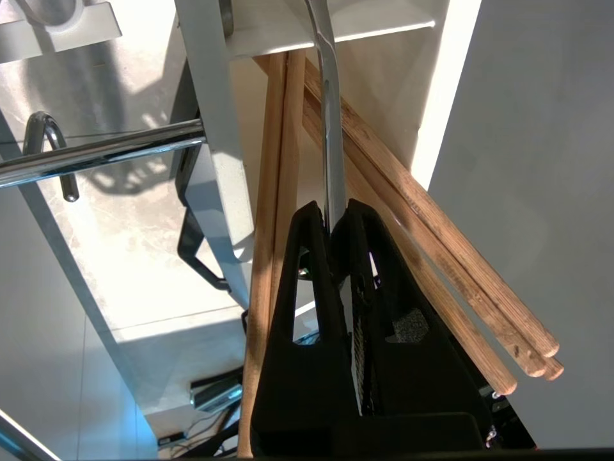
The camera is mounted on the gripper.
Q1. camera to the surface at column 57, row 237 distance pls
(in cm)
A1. 82.4 centimeters.

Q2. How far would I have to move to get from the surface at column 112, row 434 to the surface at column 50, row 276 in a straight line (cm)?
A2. 45.2 centimeters.

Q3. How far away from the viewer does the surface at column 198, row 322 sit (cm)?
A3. 122.2 centimeters.

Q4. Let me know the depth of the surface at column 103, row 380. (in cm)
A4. 94.9 centimeters.

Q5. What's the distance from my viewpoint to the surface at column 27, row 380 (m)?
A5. 0.560 meters.

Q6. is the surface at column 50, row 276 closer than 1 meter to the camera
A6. Yes.

